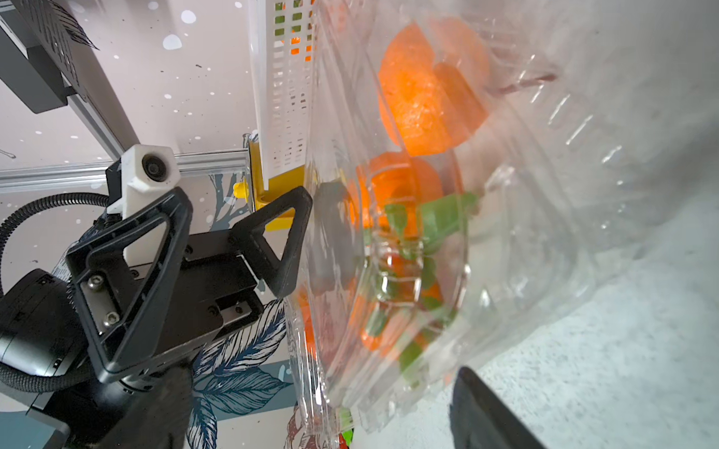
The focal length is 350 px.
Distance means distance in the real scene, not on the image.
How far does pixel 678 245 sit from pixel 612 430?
0.072 m

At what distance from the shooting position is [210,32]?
0.531 meters

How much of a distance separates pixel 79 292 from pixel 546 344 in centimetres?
22.1

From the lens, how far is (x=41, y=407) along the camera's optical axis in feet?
0.741

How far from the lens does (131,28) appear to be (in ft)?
1.613

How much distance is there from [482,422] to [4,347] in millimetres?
283

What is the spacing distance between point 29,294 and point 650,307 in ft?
1.073

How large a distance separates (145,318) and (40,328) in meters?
0.126

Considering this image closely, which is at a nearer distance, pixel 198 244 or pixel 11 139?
pixel 198 244

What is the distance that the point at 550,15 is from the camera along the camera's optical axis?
142mm

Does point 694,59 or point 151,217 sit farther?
point 151,217

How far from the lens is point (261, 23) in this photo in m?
0.234

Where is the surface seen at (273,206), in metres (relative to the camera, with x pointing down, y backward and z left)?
(-0.013, -0.248, 0.063)

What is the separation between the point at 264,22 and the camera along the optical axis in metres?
0.233

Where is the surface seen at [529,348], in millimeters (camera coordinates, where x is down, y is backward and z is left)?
(53, -183, -79)

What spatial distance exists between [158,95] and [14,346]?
0.556m

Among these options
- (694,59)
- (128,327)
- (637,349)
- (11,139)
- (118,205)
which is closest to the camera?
(694,59)

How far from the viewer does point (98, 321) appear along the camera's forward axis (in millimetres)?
157

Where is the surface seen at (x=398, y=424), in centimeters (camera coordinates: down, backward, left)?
(18.3, -37.5, -3.5)

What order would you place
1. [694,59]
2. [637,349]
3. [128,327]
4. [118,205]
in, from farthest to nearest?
[118,205]
[128,327]
[637,349]
[694,59]

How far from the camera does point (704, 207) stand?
0.109 m

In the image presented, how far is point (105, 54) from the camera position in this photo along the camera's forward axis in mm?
520

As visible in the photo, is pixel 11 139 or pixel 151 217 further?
pixel 11 139
